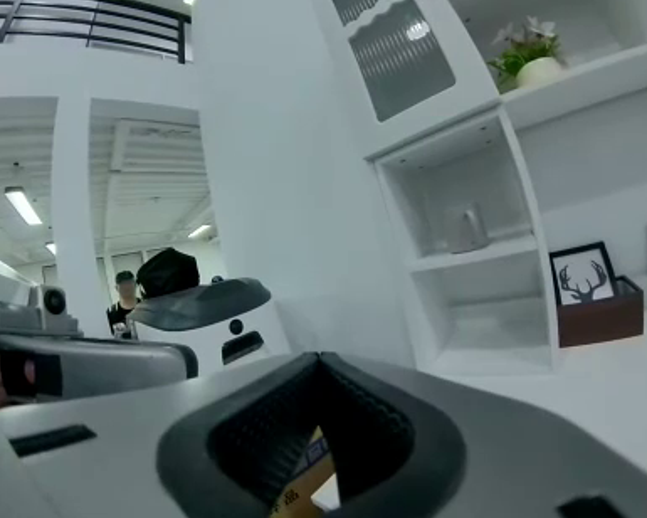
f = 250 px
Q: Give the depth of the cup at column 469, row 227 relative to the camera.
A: The camera is 45.4 centimeters from the cup at column 469, row 227.
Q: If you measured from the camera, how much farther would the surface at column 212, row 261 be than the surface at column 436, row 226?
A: Roughly 405.8 centimeters farther from the camera.
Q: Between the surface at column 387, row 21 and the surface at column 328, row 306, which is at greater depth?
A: The surface at column 328, row 306 sits farther back.
